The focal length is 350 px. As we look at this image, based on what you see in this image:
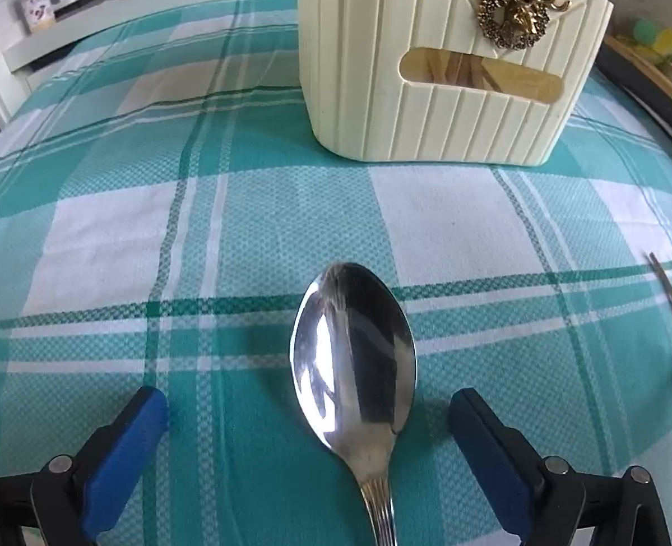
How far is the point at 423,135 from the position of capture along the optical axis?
6.45 inches

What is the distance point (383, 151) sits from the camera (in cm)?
16.9

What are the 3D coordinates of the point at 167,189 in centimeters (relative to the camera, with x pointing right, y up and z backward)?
(-8.5, 4.4, -15.9)

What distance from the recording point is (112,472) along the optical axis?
6.2cm

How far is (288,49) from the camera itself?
0.266 m

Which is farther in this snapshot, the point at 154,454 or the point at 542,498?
the point at 154,454

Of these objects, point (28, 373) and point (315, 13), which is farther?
point (315, 13)

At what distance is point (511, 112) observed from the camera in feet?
0.504

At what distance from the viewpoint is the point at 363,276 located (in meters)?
0.110

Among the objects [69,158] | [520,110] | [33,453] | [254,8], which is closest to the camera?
[33,453]

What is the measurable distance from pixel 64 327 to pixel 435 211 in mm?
178

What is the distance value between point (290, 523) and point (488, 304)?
0.365ft

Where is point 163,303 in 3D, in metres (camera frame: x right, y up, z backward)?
(-0.067, -0.011, -0.124)

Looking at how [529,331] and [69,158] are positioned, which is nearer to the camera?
[529,331]

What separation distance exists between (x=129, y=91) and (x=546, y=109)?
0.306 metres

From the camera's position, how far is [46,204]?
0.501 feet

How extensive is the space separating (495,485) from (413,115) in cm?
15.3

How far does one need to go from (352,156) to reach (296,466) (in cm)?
14.4

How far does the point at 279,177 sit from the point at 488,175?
0.117m

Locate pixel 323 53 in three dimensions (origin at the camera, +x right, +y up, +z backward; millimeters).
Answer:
(-3, 100, -135)

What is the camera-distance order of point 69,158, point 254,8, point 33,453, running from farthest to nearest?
point 254,8, point 69,158, point 33,453

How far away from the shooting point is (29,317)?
11.4 centimetres

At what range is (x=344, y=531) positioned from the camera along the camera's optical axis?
0.086 metres
